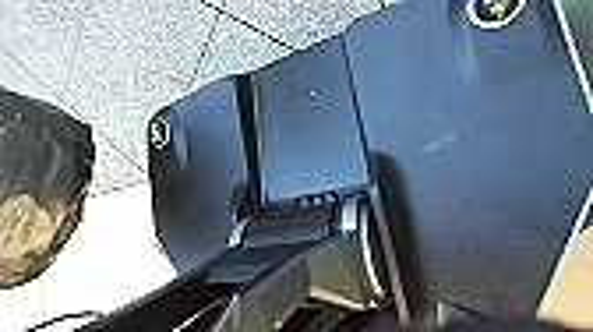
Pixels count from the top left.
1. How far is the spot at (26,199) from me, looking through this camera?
It's roughly 39.7 cm from the lens.
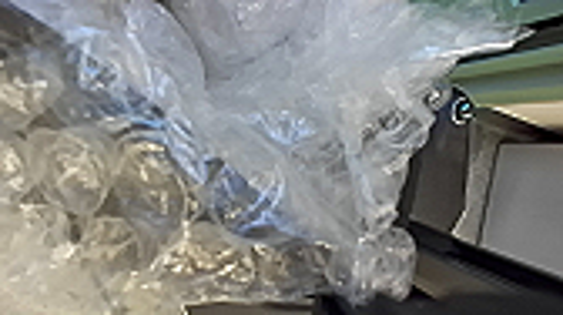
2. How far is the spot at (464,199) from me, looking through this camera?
It's roughly 62.9 cm from the lens.
